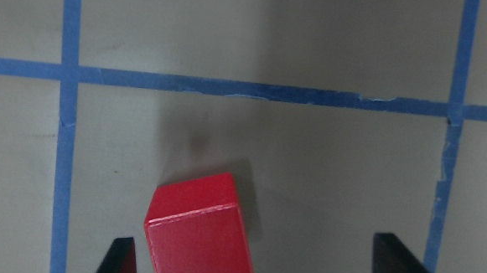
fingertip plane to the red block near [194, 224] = 34 mm
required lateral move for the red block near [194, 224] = left
